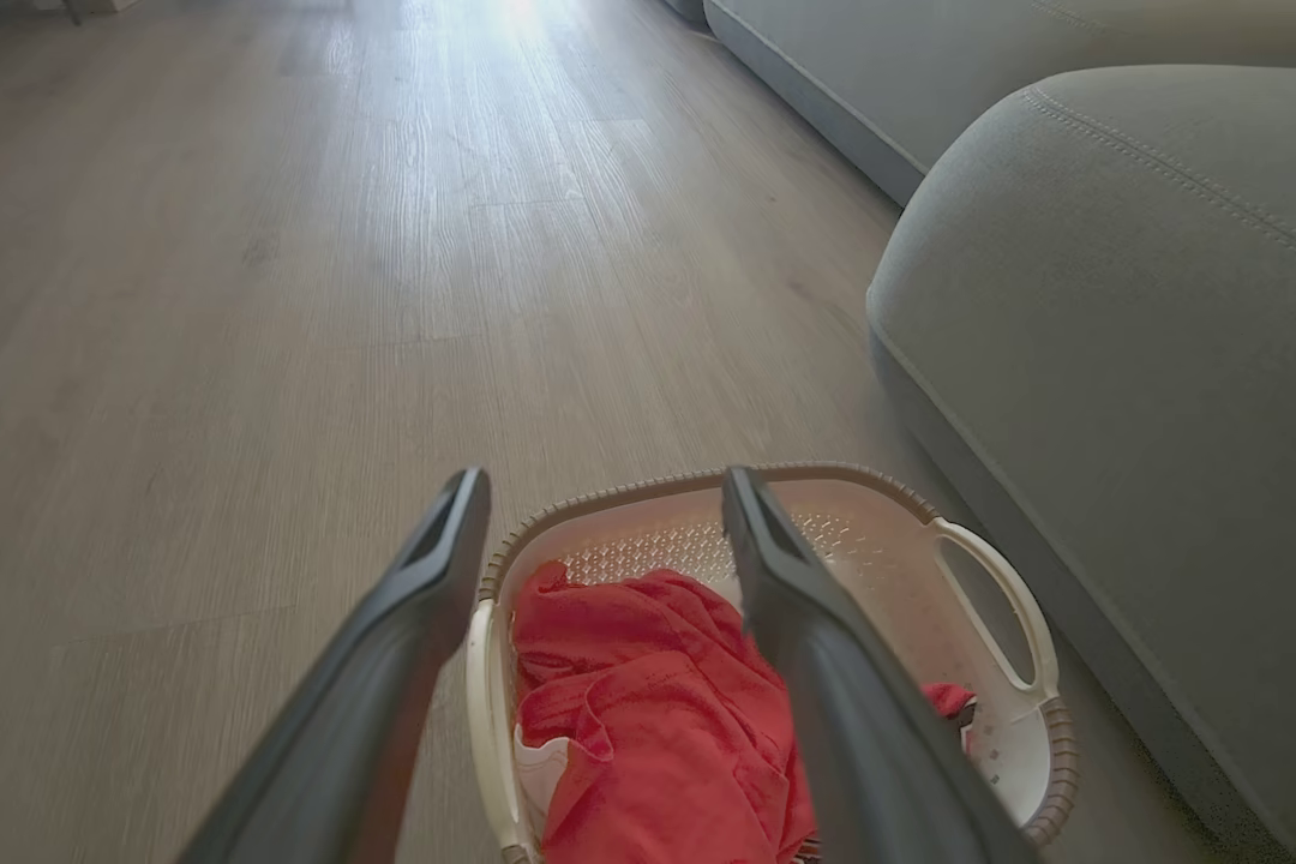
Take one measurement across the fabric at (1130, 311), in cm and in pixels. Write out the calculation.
True size: about 47.2 cm
Endpoints: (1130, 69), (1130, 719)
Size in the image = 719 - 69 = 650 px
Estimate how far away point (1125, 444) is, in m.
0.368
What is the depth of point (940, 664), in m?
0.384
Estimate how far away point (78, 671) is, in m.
0.440
